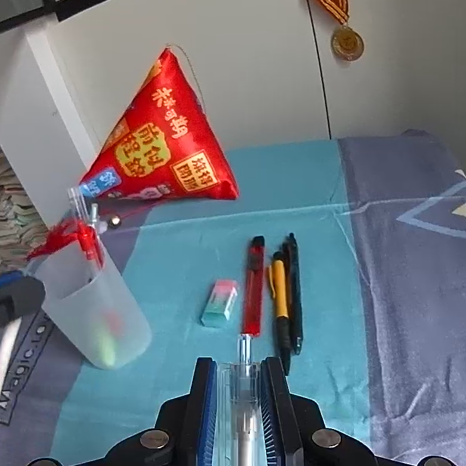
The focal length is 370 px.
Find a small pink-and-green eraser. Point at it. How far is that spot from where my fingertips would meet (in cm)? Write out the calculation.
Where the fingertips would meet: pixel (239, 374), depth ≈ 12.9 cm
Small pink-and-green eraser: pixel (220, 304), depth ≈ 31.8 cm
Forward = object depth - fingertip depth = 31.8 - 12.9 = 18.9 cm
Right of the fingertips ≈ -1.5 cm
Down from the fingertips ≈ -0.9 cm
Distance = √(forward² + right² + down²) = √(18.9² + (-1.5)² + (-0.9)²) = 19.0 cm
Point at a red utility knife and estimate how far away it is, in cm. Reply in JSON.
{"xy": [254, 289], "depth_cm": 33.0}
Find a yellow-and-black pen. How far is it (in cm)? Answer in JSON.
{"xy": [281, 301], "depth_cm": 30.9}
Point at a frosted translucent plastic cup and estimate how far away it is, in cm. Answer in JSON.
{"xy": [95, 307], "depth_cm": 25.9}
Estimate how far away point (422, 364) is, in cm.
24.1
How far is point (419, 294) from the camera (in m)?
0.28
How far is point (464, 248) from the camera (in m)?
0.30
